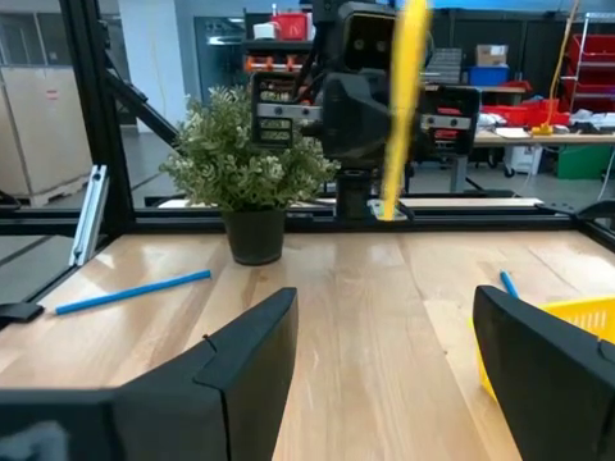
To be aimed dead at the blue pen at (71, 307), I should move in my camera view down.
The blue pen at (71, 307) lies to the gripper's left.
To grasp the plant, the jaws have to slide left.
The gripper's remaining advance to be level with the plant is 35.3 centimetres.
